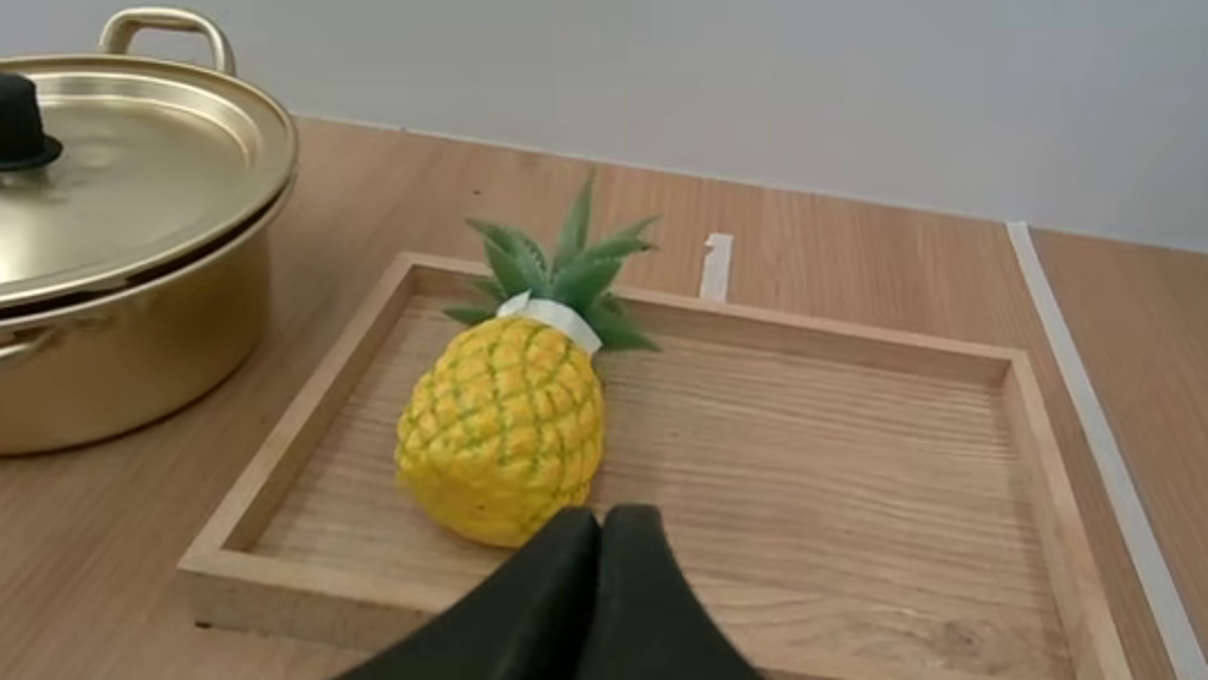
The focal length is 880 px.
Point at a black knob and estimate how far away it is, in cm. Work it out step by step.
Pixel: (10, 123)
Endpoints: (20, 75), (20, 168)
Size in pixels = 168 - 75 = 93 px
Real size ~ 2.9 cm
Depth = focal length * real size / size in pixels = 880 * 2.9 / 93 = 27.4 cm
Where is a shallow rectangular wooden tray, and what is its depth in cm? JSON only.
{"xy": [859, 484], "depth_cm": 31.0}
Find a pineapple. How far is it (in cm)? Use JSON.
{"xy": [502, 428], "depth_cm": 23.6}
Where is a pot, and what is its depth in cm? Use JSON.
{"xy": [136, 175], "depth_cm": 28.9}
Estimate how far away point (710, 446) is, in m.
0.316
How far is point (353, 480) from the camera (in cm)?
28.2
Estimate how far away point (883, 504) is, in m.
0.304
